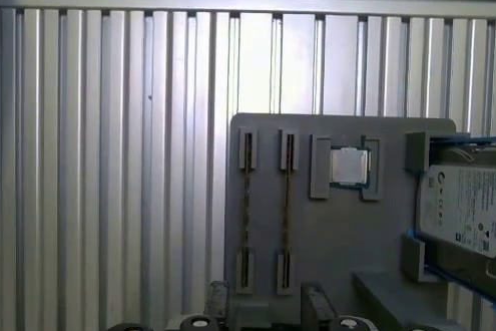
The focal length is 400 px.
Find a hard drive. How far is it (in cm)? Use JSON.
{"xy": [484, 197], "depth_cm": 26.4}
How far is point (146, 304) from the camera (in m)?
0.372
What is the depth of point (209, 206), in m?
0.371
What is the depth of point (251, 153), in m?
0.345
